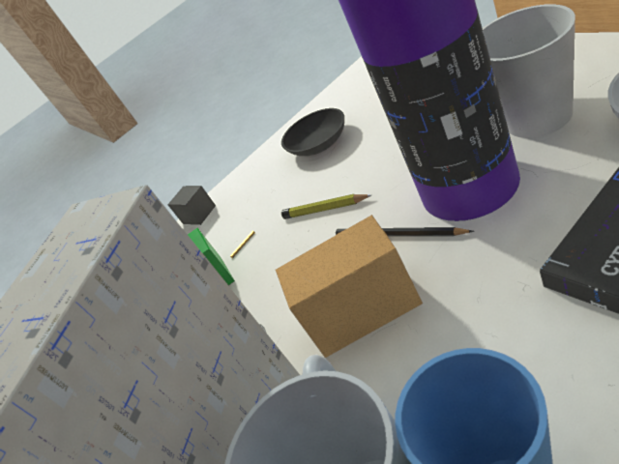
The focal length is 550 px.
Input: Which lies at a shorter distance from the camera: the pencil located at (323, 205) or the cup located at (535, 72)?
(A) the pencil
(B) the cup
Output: (B) the cup
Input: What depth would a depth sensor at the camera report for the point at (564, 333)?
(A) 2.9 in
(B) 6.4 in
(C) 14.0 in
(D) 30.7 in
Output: (C) 14.0 in
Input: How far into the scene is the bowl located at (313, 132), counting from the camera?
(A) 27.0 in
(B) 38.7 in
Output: (A) 27.0 in
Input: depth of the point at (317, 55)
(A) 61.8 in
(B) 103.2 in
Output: (B) 103.2 in
